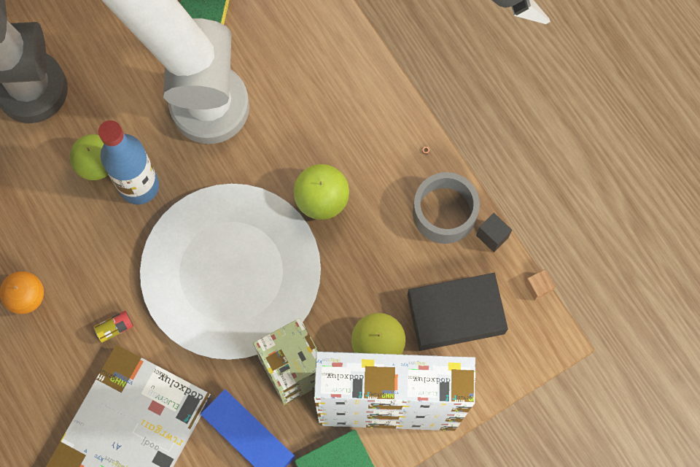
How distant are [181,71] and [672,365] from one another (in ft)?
4.663

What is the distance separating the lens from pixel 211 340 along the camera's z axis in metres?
1.771

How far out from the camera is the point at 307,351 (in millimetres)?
1648

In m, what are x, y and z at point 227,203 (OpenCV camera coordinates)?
(-0.178, -0.043, 1.825)

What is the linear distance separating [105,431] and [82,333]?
0.486 feet

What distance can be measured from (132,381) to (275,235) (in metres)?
0.291

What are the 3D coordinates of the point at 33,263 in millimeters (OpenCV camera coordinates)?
(-458, 44, 1812)

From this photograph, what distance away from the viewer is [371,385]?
58.19 inches

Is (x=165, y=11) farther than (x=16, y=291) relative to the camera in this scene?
No

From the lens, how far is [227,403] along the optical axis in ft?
5.673

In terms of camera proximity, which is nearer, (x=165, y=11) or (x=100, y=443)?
(x=165, y=11)

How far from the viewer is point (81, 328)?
178.7 centimetres

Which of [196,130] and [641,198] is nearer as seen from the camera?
[196,130]

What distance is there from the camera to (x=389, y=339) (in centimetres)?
171.5

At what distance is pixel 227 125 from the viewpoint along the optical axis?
1832mm

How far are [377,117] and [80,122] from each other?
44.2 centimetres

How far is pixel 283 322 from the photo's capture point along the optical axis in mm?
1778
